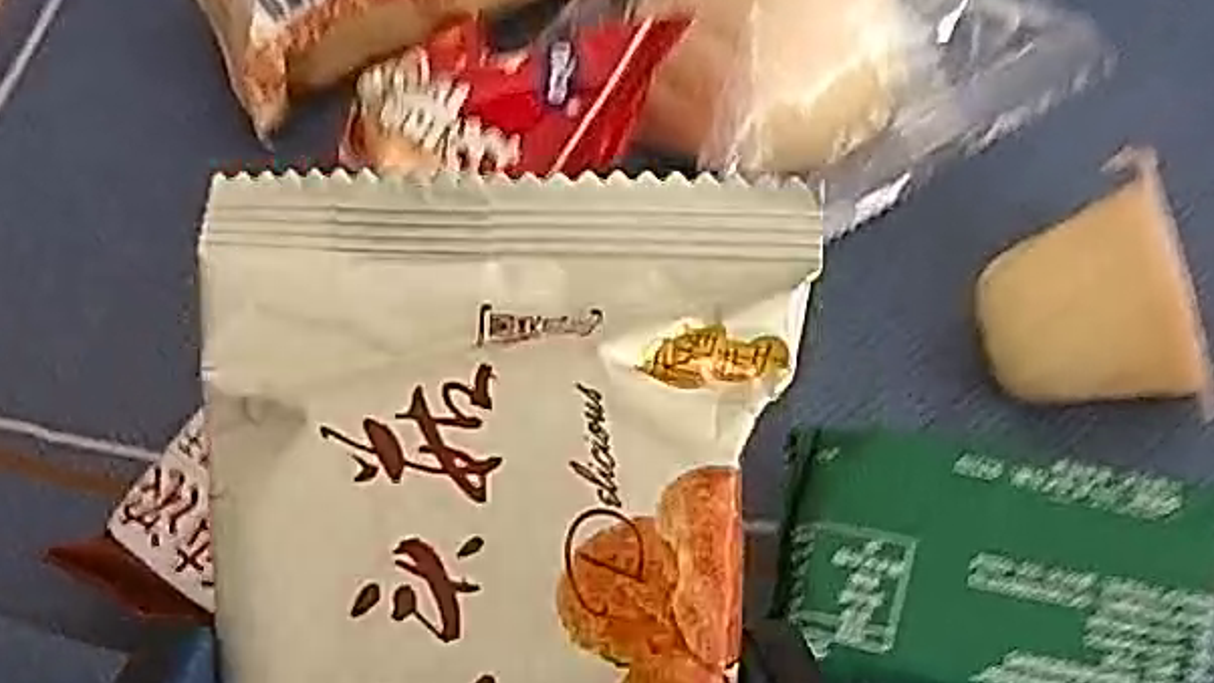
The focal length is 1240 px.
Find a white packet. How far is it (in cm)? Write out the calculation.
Pixel: (487, 403)
Opposite edges: (223, 584), (738, 611)
Size in the image = sqrt((738 - 223)^2 + (611 - 584)^2) = 516 px
Real size: about 4.8 cm
Depth = focal length * real size / size in the image = 1240 * 4.8 / 516 = 11.5 cm
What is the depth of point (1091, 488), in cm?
17.0
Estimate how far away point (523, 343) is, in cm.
11.9
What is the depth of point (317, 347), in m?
0.12
